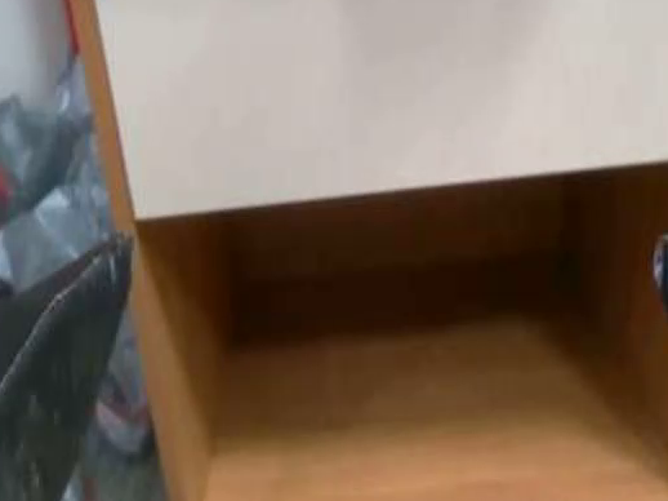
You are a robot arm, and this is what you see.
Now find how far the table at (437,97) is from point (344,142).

5.4 cm

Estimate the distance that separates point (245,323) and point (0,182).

34.3 cm

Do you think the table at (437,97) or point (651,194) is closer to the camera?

the table at (437,97)

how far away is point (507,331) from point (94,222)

44.4 cm

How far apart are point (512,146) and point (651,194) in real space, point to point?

19.9 cm

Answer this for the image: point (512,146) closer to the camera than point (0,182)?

yes

